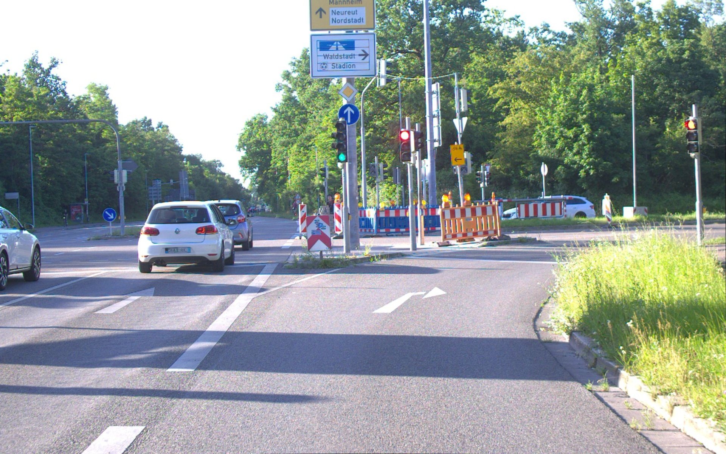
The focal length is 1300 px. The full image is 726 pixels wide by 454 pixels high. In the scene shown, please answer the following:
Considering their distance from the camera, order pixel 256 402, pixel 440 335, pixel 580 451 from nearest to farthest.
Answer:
pixel 580 451 < pixel 256 402 < pixel 440 335

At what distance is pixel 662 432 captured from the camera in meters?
8.50

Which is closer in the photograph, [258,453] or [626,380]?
[258,453]

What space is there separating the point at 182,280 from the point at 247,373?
12.6 metres

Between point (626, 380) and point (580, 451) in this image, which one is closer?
point (580, 451)

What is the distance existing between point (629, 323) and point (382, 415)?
375 centimetres

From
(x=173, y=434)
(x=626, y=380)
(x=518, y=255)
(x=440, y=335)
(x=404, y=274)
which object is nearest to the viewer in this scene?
(x=173, y=434)

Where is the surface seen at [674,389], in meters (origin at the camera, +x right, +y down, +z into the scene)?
(2.29, 1.21, 9.44)

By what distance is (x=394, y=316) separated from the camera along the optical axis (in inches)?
676

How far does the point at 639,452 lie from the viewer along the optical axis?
7.88 metres

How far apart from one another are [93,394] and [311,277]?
14526mm

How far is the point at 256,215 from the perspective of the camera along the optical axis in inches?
1483

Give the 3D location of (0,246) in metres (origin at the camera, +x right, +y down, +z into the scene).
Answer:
(-5.99, 0.39, 21.58)

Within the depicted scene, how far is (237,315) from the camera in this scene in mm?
17422

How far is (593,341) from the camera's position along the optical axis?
1321 cm

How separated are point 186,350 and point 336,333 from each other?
2.31 meters

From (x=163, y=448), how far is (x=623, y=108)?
73.9m

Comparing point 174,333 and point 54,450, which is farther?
point 174,333

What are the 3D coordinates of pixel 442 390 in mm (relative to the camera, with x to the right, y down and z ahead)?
(663, 1347, 10468)

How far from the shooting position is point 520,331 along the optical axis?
15179 millimetres

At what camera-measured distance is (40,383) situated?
11123 millimetres

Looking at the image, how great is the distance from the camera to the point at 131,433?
8.59 meters

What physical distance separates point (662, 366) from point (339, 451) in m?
3.28
